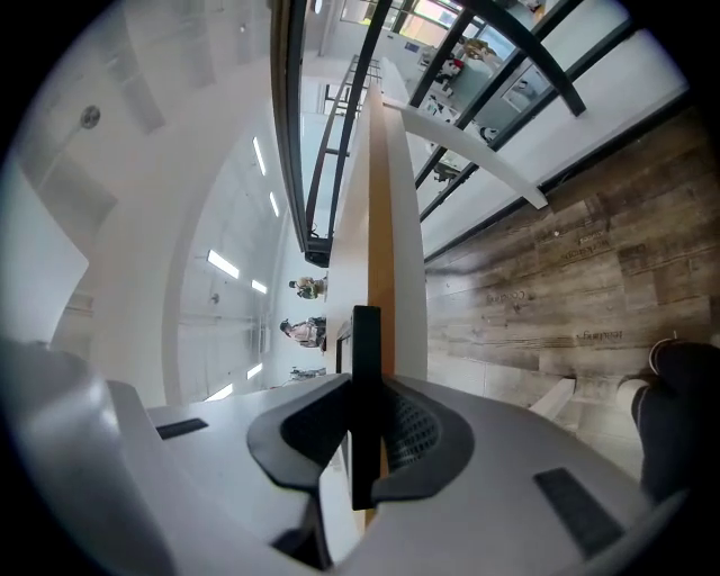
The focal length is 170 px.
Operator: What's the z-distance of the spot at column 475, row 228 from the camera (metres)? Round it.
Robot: About 0.79m.
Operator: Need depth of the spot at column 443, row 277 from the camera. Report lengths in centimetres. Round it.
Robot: About 109cm.
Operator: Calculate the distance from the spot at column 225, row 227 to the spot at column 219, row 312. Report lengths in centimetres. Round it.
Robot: About 217cm.
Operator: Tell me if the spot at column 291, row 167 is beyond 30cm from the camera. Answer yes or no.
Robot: Yes.
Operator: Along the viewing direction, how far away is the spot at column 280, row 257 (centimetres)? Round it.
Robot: About 614cm.
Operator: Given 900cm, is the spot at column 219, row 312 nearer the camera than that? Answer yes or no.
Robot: Yes.
